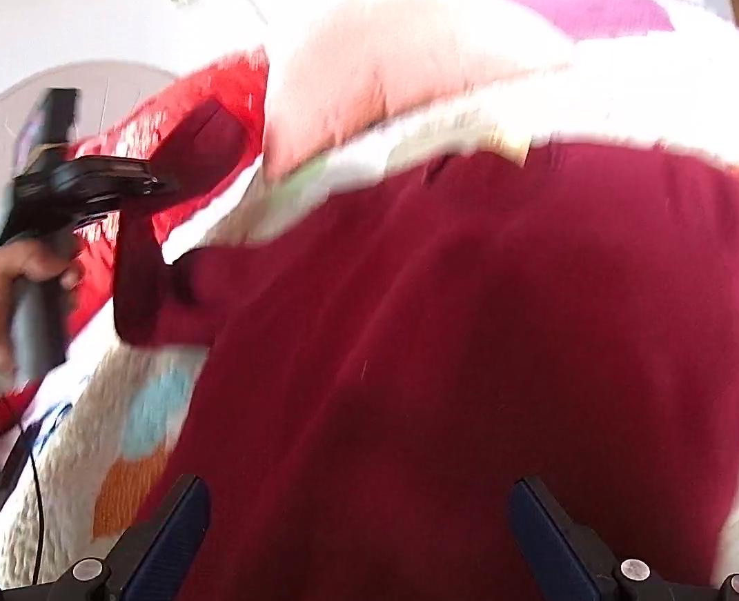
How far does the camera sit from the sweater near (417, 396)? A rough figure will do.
About 0.19 meters.
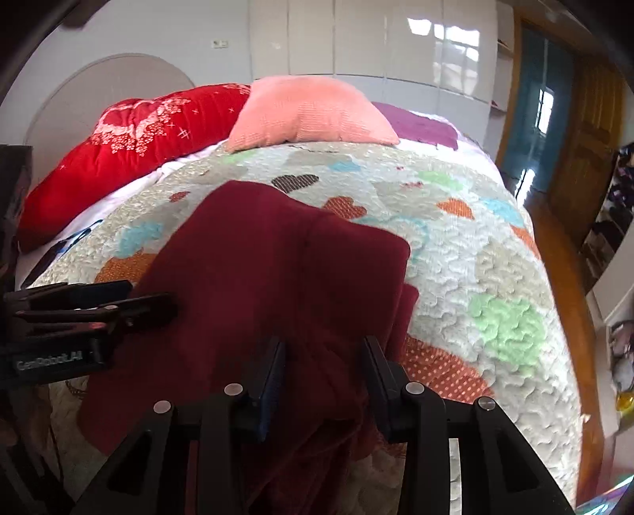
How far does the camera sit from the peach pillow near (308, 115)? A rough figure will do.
About 0.46 meters.
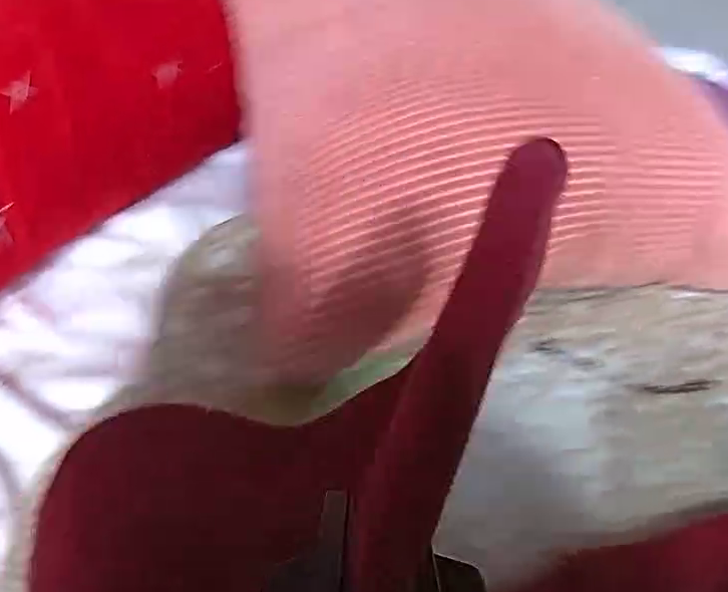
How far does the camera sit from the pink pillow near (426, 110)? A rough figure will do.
About 0.32 meters.
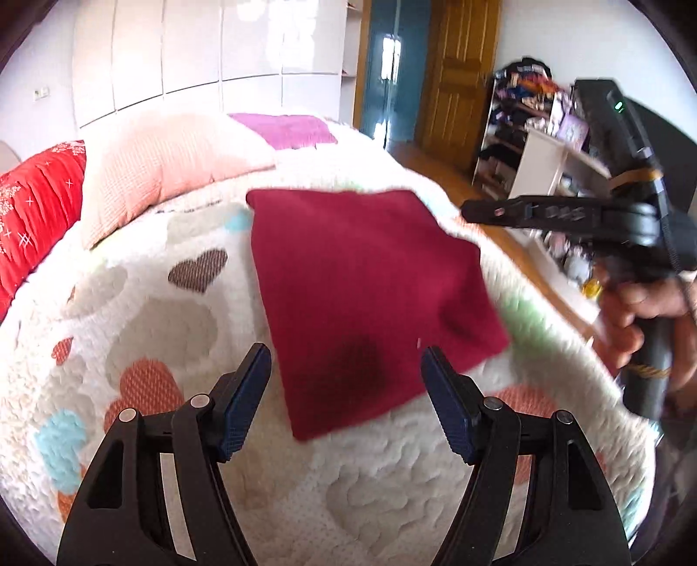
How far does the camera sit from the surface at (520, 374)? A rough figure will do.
About 0.19 meters.
